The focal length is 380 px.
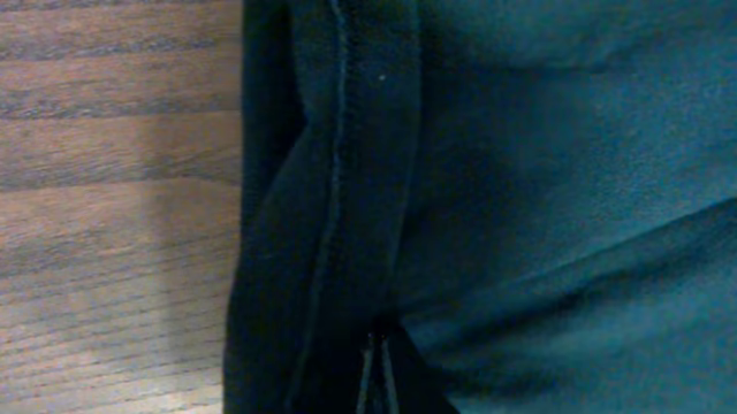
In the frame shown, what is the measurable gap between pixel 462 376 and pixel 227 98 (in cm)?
9.5

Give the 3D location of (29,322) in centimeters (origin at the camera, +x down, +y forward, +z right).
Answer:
(2.8, 9.1, -8.4)

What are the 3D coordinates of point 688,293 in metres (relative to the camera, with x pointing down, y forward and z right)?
(0.024, 0.102, 0.087)

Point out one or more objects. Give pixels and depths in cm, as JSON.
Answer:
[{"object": "black shirt", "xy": [553, 173], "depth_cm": 9.7}]

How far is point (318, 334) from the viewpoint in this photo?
0.096m

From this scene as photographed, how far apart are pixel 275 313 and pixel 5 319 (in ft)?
0.213

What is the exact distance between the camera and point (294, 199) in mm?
90

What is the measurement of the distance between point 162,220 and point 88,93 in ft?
0.107

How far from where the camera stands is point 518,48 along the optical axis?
0.090 metres

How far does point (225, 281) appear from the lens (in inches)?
3.65

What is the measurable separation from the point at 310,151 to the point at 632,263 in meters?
0.092

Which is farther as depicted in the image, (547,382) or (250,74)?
(547,382)

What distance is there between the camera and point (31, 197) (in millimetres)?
86

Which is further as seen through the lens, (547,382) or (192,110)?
(547,382)

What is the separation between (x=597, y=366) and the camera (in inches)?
4.22

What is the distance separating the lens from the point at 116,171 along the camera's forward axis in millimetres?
87

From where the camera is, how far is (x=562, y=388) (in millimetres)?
108
